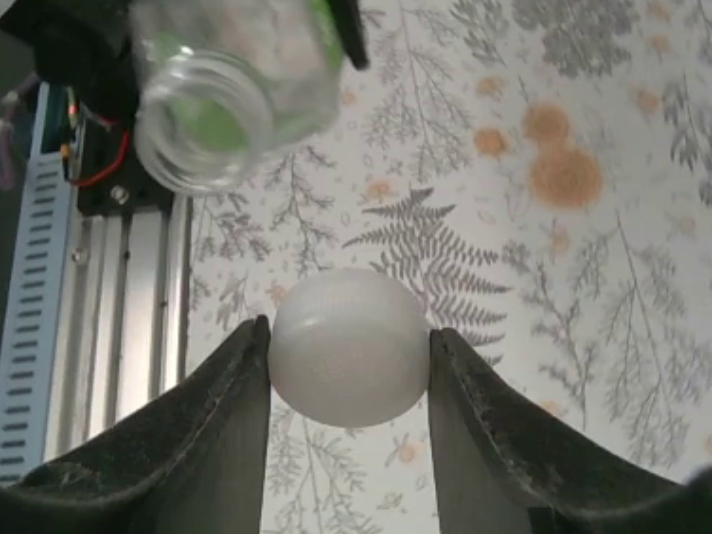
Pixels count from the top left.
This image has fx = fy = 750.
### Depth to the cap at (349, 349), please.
0.142 m.

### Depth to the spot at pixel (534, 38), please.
0.523 m.

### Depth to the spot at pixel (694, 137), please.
0.473 m.

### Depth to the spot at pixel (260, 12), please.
0.204 m.

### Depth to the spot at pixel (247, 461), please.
0.113 m.

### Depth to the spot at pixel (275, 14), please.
0.204 m.

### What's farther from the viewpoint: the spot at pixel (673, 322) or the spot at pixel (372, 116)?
The spot at pixel (372, 116).

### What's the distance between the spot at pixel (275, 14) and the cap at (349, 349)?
0.108 m.

